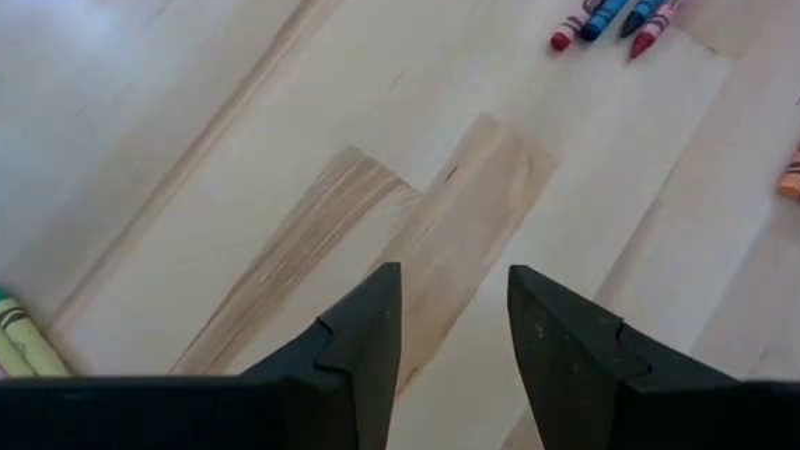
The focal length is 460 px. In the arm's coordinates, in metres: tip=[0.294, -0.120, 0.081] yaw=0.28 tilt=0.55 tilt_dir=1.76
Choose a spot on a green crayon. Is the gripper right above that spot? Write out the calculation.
Green crayon: pixel (9, 313)
Where the gripper would land: (428, 288)
Gap right in the image ≈ -0.175 m
Gap up in the image ≈ -0.010 m
Image right, in the arm's axes = (cos(yaw), sin(yaw)) = (cos(0.28), sin(0.28)) = (0.961, 0.276)
Image up, in the arm's axes = (-sin(yaw), cos(yaw)) = (-0.276, 0.961)
Move = gap right × image right + gap up × image up = -0.175 × (0.961, 0.276) + (-0.010) × (-0.276, 0.961) = (-0.165, -0.058) m
Target = tip + move = (0.294, -0.120) + (-0.165, -0.058) = (0.129, -0.178) m
Distance to move = √((-0.165)² + (-0.058)²) = 0.175 m
Lined up (within 0.02 m)? 0.175 ≥ 0.02, so no
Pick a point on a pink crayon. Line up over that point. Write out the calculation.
Pink crayon: pixel (569, 30)
Where the gripper would land: (428, 288)
Gap right in the image ≈ 0.067 m
Gap up in the image ≈ 0.120 m
Image right, in the arm's axes = (cos(yaw), sin(yaw)) = (cos(0.28), sin(0.28)) = (0.961, 0.276)
Image up, in the arm's axes = (-sin(yaw), cos(yaw)) = (-0.276, 0.961)
Move = gap right × image right + gap up × image up = 0.067 × (0.961, 0.276) + 0.120 × (-0.276, 0.961) = (0.031, 0.134) m
Target = tip + move = (0.294, -0.120) + (0.031, 0.134) = (0.325, 0.014) m
Distance to move = √(0.031² + 0.134²) = 0.138 m
Already lined up (within 0.02 m)? 0.138 ≥ 0.02, so no
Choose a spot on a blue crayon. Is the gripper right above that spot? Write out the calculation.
Blue crayon: pixel (615, 2)
Where the gripper would land: (428, 288)
Gap right in the image ≈ 0.090 m
Gap up in the image ≈ 0.135 m
Image right, in the arm's axes = (cos(yaw), sin(yaw)) = (cos(0.28), sin(0.28)) = (0.961, 0.276)
Image up, in the arm's axes = (-sin(yaw), cos(yaw)) = (-0.276, 0.961)
Move = gap right × image right + gap up × image up = 0.090 × (0.961, 0.276) + 0.135 × (-0.276, 0.961) = (0.049, 0.155) m
Target = tip + move = (0.294, -0.120) + (0.049, 0.155) = (0.343, 0.035) m
Distance to move = √(0.049² + 0.155²) = 0.163 m
Lined up (within 0.02 m)? 0.163 ≥ 0.02, so no
